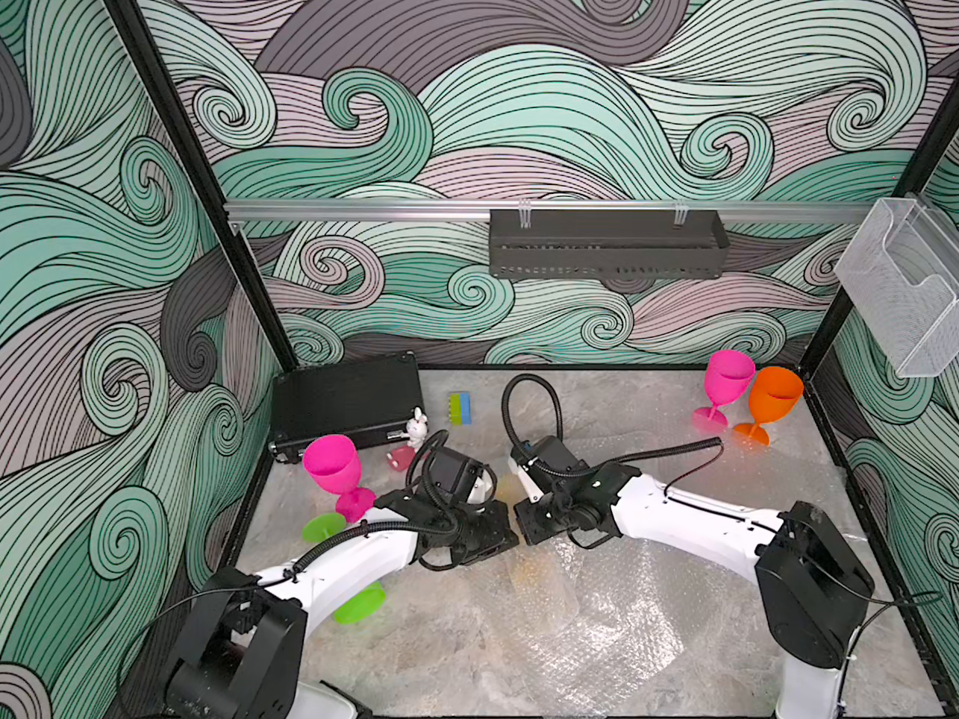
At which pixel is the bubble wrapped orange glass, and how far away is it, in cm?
(775, 391), 99.4 cm
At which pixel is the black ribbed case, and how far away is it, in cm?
(372, 397), 119.7 cm
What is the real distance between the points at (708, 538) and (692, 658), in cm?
39.4
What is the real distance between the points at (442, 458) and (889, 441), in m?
0.846
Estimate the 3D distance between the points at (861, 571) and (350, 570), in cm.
48.3
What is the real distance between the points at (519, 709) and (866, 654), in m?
0.544
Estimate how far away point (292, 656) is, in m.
0.440
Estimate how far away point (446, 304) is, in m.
1.165
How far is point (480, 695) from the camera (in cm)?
79.8
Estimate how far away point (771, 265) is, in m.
1.080
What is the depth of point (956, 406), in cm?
86.0
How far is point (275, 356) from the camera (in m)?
1.216
